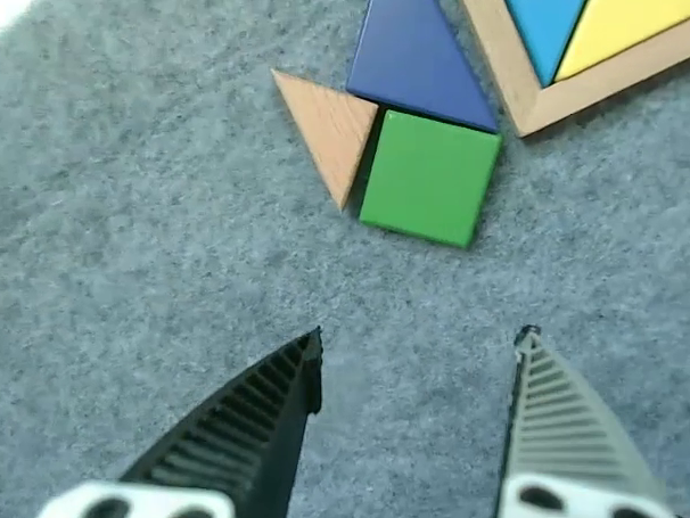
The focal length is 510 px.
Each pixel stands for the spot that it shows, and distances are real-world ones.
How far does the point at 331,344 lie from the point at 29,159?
12.5cm

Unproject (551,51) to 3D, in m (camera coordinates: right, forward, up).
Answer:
(0.057, 0.143, 0.058)

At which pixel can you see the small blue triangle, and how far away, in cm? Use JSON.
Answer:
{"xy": [544, 21], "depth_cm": 14.2}

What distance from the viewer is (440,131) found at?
0.500ft

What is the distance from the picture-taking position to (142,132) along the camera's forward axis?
17.4cm

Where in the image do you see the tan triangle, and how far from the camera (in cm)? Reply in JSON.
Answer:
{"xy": [330, 124], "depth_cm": 15.7}

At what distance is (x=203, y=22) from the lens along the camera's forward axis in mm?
164

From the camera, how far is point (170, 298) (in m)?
0.187

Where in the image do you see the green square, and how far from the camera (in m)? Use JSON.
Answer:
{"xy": [429, 178], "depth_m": 0.156}

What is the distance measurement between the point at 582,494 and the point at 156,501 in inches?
2.34

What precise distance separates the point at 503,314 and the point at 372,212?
5.7 centimetres

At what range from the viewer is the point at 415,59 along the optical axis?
14.9 cm

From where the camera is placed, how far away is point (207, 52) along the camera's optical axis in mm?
166

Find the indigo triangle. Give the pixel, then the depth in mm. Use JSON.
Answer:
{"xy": [415, 56], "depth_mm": 149}

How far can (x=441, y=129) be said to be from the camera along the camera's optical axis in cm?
15.2

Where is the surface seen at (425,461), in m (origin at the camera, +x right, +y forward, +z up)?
(0.030, 0.190, -0.075)

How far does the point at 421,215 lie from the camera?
15.9cm

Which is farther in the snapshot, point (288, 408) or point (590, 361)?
point (590, 361)

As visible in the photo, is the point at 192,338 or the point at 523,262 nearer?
the point at 523,262

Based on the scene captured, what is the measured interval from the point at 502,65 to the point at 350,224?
0.066m

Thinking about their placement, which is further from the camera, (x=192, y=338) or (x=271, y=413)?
(x=192, y=338)
